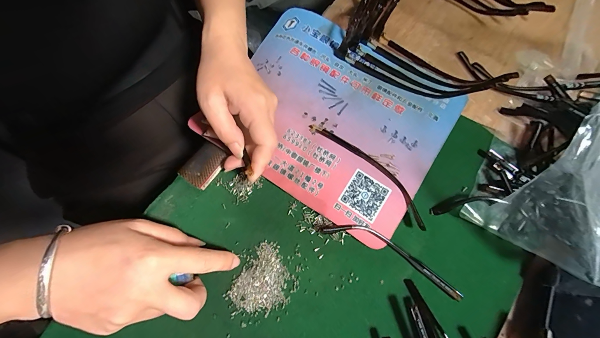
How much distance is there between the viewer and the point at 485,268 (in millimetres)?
245

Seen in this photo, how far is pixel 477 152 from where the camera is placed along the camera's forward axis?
0.279 m

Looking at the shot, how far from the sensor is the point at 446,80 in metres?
0.295

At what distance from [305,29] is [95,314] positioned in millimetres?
327

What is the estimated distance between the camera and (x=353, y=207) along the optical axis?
256mm

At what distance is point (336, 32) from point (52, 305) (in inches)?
13.69

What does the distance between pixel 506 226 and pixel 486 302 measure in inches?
2.69

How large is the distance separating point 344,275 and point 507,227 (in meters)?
0.147

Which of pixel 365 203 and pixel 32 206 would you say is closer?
pixel 365 203

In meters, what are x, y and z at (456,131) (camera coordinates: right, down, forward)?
(0.165, -0.040, 0.285)

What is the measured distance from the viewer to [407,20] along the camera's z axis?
0.325 metres

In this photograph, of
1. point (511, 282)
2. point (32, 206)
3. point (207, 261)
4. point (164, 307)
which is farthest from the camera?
point (32, 206)

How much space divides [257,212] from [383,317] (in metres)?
0.145

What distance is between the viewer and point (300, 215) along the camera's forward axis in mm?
259

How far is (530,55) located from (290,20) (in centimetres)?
27.7

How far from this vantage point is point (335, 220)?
251 mm

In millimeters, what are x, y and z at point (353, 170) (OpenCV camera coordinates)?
(53, 1, 268)

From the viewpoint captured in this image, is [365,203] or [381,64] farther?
[381,64]

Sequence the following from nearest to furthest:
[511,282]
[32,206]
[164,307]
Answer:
[164,307]
[511,282]
[32,206]

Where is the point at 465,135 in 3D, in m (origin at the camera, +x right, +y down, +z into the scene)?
(0.174, -0.035, 0.282)

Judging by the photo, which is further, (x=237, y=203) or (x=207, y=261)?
(x=237, y=203)

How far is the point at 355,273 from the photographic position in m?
0.245

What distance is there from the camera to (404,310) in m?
0.235
